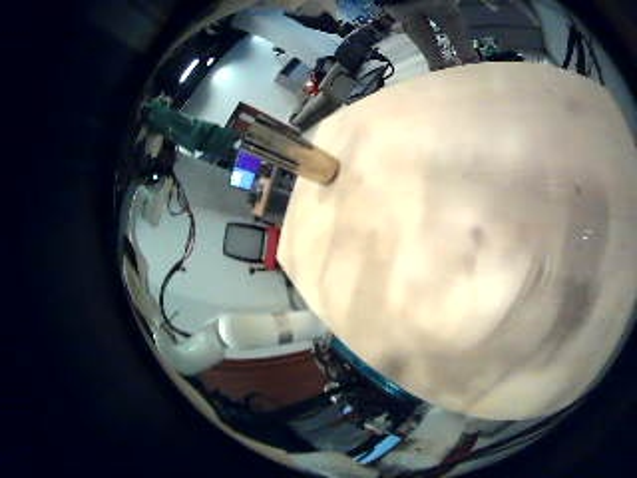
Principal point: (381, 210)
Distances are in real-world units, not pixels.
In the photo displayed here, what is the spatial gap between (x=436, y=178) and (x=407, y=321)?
22.2cm

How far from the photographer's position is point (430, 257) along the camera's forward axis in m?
0.197

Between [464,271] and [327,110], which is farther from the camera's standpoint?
[327,110]

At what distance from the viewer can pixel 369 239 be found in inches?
10.56

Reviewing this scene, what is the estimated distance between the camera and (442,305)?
0.168m

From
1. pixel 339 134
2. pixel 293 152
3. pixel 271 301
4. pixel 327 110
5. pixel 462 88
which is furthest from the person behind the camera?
pixel 327 110

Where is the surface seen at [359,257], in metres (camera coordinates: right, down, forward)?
(-0.047, 0.089, 0.271)

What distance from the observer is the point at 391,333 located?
0.194 m

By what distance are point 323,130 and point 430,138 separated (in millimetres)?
533

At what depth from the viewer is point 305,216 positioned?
0.448 meters

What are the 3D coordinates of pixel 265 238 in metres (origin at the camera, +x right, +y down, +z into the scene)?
(-1.459, 0.338, 1.525)

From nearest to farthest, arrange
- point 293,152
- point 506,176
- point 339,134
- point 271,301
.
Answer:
point 506,176 → point 293,152 → point 339,134 → point 271,301

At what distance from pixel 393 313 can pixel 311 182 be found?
46.9cm

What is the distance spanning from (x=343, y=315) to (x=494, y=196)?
0.335 meters

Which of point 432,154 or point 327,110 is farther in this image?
point 327,110

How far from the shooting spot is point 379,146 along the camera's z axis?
1.055 feet

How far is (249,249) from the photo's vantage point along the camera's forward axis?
1377 mm

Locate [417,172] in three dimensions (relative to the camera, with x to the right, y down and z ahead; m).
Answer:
(0.056, -0.065, 0.246)

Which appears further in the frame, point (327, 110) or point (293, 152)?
point (327, 110)

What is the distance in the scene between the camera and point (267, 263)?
140.0 centimetres

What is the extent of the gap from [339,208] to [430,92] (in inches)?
13.62

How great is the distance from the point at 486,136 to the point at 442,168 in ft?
0.288

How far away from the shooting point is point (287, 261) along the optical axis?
0.479 meters
